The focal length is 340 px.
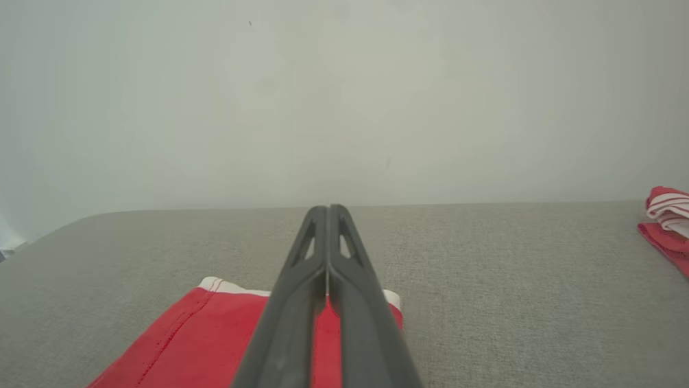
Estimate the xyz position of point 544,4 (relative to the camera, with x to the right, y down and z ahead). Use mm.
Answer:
(240, -227, 404)

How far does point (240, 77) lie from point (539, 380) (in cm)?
54.6

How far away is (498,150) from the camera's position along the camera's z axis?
489mm

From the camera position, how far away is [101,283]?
34.7 cm

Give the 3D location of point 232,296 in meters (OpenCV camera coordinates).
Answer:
(-0.079, 0.072, 0.233)

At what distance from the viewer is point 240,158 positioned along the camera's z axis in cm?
61.7

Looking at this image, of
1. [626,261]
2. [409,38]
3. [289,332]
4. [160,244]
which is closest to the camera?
[289,332]

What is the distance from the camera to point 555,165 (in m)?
0.477

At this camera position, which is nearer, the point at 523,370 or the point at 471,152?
the point at 523,370

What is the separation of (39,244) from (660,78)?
3.002 feet

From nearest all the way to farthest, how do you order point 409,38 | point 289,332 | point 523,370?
point 289,332 → point 523,370 → point 409,38

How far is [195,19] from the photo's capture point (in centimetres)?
52.9

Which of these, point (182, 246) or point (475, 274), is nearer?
point (475, 274)

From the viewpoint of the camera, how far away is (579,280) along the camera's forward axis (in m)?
0.246

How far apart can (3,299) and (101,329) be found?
204 mm

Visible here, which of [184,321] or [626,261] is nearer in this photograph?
[184,321]

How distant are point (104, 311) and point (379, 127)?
41.5 centimetres

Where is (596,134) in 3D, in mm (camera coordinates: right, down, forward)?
(337, -79, 446)

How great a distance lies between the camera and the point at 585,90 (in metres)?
0.429

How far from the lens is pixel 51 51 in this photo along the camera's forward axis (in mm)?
635

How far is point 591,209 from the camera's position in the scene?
340 mm

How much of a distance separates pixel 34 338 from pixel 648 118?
0.723 m

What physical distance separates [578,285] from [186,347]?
0.892 ft
